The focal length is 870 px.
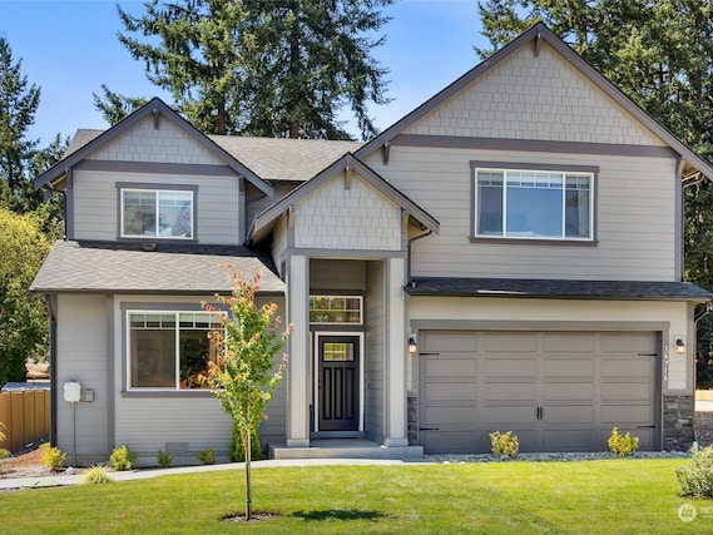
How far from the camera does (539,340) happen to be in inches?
655

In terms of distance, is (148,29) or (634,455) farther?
(148,29)

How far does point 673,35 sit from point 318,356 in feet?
74.3

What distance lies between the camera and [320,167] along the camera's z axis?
19.1 m

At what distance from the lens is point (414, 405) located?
15853 mm

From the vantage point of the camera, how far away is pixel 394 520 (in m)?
9.85

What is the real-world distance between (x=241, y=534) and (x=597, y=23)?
30.3 meters

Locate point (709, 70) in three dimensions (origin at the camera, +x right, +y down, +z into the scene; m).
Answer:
(14.50, -8.07, 35.57)

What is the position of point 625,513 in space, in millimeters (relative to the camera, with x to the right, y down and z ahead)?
(3161, 2882, 10188)

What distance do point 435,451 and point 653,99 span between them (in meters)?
21.4

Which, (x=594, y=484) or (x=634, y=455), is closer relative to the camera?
(x=594, y=484)

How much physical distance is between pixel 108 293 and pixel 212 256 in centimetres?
235

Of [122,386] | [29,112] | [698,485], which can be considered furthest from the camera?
[29,112]

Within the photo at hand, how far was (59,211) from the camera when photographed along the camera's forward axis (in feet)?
131

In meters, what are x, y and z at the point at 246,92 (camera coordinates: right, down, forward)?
(-4.30, -6.84, 34.10)

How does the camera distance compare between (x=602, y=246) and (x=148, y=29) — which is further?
(x=148, y=29)

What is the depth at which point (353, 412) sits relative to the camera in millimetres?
17503

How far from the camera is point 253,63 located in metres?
33.5

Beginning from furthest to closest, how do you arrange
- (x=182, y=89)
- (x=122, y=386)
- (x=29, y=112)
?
(x=29, y=112) > (x=182, y=89) > (x=122, y=386)

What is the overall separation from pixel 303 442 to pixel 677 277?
8235 millimetres

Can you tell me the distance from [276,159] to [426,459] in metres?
7.99

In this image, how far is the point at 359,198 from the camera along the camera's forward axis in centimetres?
1526

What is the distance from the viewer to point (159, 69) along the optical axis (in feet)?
116
